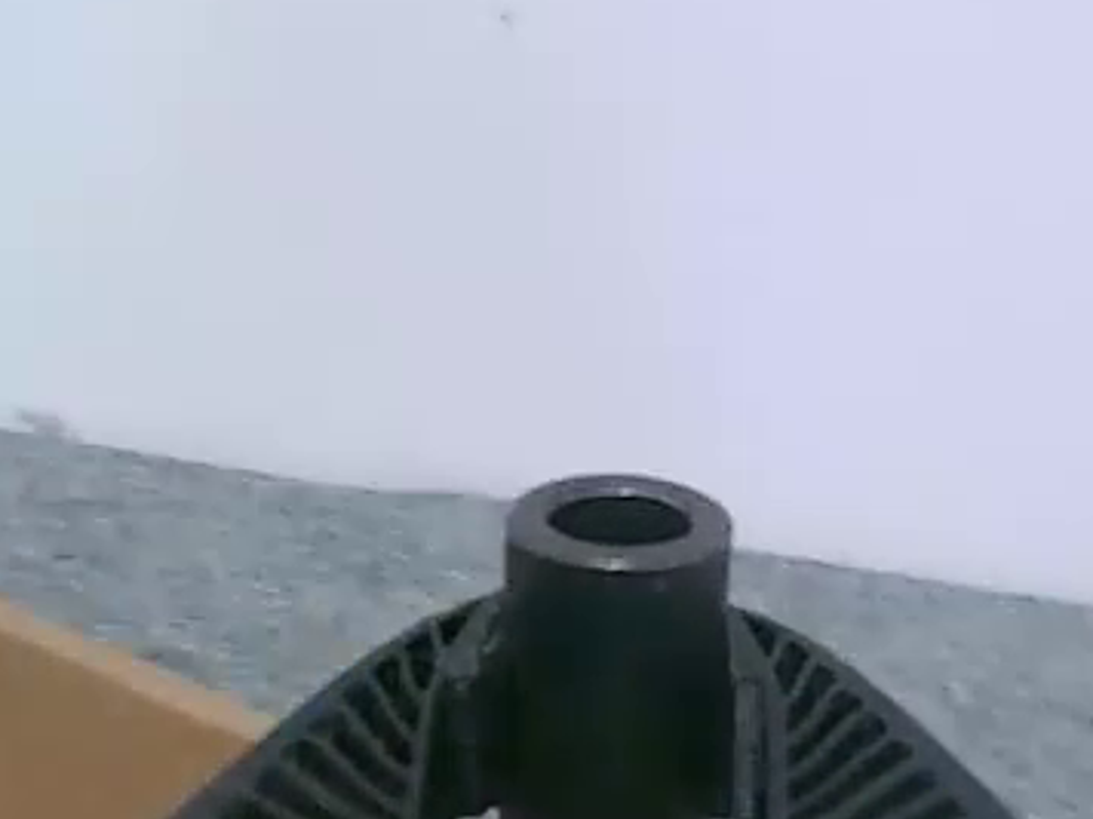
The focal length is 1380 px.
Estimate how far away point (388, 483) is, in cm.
40.4
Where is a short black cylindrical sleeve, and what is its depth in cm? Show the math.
Pixel: (615, 789)
Opposite edges: (505, 710), (729, 710)
Size in the image = 729 - 505 = 224 px
Actual size ≈ 1.9 cm
Distance = focal length × actual size / size in the image = 1380 × 1.9 / 224 = 11.7 cm
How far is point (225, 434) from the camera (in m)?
0.388
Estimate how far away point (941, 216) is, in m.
0.399
